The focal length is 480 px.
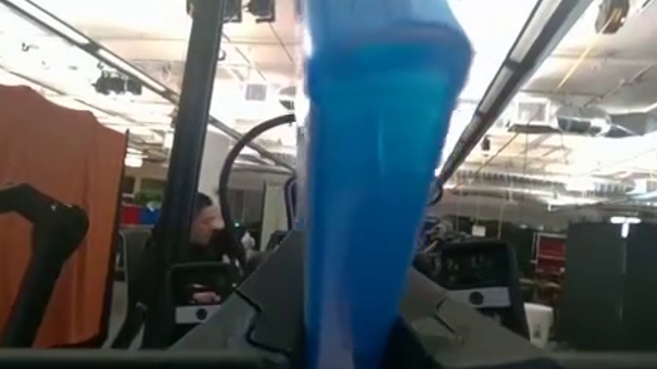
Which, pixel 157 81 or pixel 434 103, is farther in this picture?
pixel 157 81

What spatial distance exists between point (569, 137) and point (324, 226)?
548.6 centimetres

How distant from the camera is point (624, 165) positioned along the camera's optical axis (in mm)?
4938

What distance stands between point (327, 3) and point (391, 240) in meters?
0.03

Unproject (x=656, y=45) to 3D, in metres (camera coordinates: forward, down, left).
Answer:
(3.705, -1.004, -2.347)

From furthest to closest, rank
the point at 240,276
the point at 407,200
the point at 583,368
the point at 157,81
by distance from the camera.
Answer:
1. the point at 157,81
2. the point at 240,276
3. the point at 407,200
4. the point at 583,368

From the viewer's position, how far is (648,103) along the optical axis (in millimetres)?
4603

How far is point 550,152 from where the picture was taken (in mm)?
4959

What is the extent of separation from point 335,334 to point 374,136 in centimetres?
3.3

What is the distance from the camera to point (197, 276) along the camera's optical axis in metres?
0.28

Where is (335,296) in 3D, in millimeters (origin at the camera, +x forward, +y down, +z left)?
(67, 16, -1)

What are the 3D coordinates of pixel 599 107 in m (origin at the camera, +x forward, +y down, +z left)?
(4.705, -0.709, -2.488)

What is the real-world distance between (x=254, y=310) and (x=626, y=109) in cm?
543.0

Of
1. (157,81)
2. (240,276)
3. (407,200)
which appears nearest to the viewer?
(407,200)

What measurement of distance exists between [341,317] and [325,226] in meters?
0.02

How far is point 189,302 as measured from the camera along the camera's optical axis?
0.27 metres

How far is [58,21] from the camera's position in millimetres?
3362

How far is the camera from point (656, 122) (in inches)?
180.79

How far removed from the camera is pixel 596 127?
4772 millimetres

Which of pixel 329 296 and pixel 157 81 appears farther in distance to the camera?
pixel 157 81

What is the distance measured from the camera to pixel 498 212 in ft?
15.70

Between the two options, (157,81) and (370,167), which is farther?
(157,81)

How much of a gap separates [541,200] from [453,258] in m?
4.98
